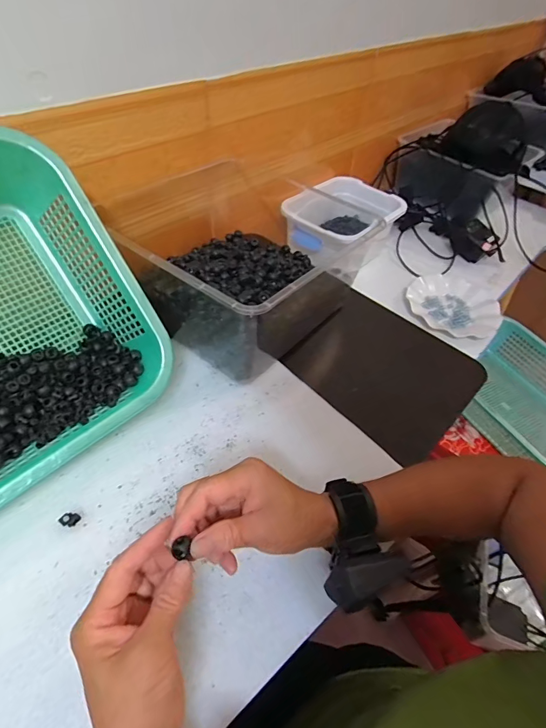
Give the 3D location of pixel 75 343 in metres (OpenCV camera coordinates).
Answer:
(-0.241, -0.025, 0.485)

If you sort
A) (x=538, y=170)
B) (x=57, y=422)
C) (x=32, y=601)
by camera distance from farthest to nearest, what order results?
(x=538, y=170)
(x=57, y=422)
(x=32, y=601)

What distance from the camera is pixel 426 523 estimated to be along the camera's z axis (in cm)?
34.6

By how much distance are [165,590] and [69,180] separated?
389mm

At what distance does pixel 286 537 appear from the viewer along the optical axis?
0.980 ft

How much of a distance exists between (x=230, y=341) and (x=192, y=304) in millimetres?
66

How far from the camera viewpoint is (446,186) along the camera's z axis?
1.019 meters

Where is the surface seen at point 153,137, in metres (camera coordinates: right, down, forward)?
(-0.168, -0.319, 0.559)

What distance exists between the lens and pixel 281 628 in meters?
0.341

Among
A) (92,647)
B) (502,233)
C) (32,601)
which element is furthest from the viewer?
(502,233)

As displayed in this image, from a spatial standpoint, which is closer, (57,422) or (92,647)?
(92,647)

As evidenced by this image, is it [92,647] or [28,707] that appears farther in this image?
[28,707]

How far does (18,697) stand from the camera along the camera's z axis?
0.302 m

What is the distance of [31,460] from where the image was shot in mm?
385

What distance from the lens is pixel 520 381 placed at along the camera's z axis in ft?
3.468

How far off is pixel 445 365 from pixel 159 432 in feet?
1.269

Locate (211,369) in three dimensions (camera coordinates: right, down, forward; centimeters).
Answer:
(-8.3, 0.8, 53.3)

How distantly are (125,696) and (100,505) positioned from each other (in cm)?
20.0

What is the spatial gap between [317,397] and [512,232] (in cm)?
88.9

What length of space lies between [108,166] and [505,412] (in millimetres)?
997

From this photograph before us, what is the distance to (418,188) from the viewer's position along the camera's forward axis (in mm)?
1098

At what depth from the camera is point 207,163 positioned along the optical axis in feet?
2.111

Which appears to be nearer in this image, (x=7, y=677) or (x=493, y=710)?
(x=493, y=710)
